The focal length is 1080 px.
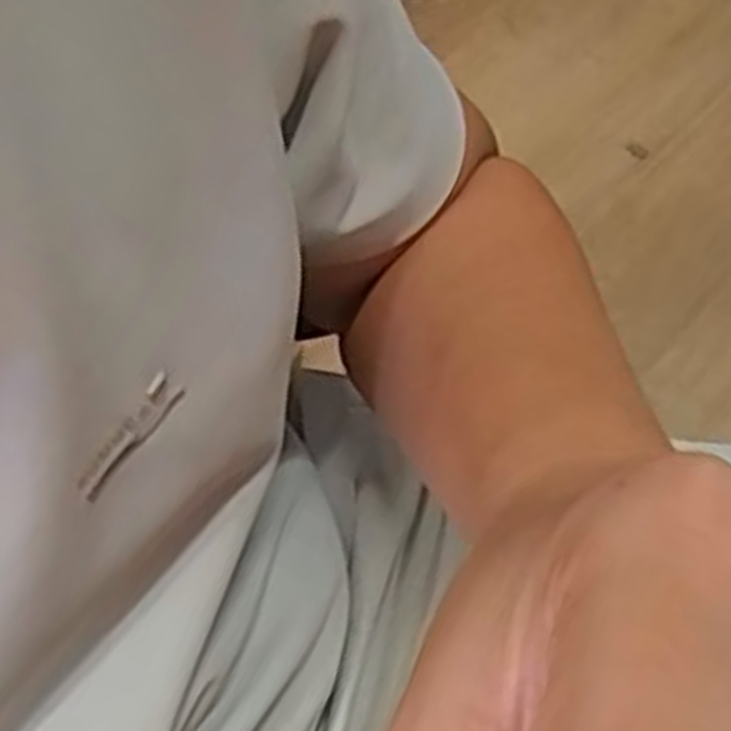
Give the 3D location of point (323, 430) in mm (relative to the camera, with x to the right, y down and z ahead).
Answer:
(-17, 27, 493)

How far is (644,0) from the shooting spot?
1.50m

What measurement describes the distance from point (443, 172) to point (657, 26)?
4.078 ft

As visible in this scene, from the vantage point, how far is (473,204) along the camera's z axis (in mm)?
375

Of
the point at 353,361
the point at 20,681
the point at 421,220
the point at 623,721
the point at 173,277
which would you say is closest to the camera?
the point at 623,721

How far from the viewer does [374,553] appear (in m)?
0.46

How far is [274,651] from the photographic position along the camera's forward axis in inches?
15.06

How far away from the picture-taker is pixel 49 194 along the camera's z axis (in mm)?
234

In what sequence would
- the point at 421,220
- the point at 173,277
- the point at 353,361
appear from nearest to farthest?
the point at 173,277 < the point at 421,220 < the point at 353,361

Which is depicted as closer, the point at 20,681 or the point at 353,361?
the point at 20,681

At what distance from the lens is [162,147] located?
0.811ft

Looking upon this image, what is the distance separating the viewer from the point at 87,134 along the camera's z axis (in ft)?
0.77

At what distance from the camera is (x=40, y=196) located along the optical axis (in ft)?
0.76

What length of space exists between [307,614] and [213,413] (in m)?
0.13

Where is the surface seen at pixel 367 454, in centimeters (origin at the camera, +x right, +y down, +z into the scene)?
(0.3, 3.8, 48.9)

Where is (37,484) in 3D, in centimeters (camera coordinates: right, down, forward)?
(-7.0, 2.5, 25.8)

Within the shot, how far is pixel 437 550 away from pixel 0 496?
10.35 inches

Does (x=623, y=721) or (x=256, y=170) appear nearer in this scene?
(x=623, y=721)

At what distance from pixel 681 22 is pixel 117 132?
1394 millimetres

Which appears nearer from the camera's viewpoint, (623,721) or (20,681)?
(623,721)

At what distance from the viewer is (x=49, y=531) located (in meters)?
0.27

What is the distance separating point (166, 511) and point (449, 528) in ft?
0.71

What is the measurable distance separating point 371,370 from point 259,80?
0.15 meters
